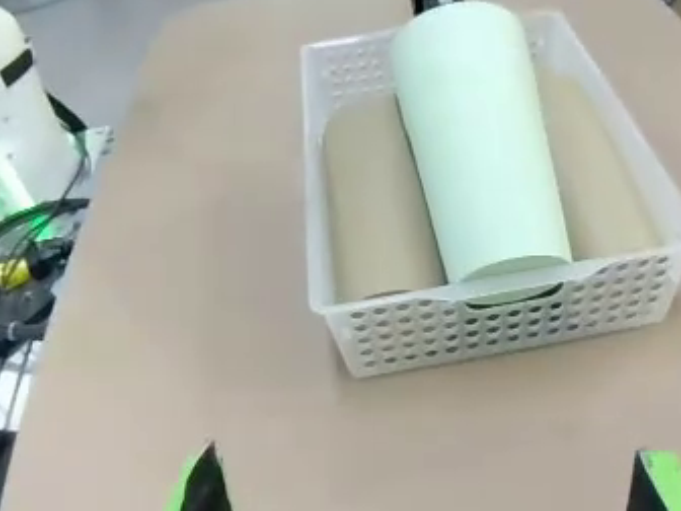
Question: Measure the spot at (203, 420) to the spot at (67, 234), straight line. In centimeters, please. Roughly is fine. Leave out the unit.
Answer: 47

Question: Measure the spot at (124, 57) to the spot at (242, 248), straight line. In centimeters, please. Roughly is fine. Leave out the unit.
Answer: 266

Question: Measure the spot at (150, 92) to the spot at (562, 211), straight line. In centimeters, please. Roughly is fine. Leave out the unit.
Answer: 52

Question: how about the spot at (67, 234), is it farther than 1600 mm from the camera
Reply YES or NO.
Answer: NO

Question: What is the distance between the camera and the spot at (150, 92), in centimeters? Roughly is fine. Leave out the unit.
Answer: 75

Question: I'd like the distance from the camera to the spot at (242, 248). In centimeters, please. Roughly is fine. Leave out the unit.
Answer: 53

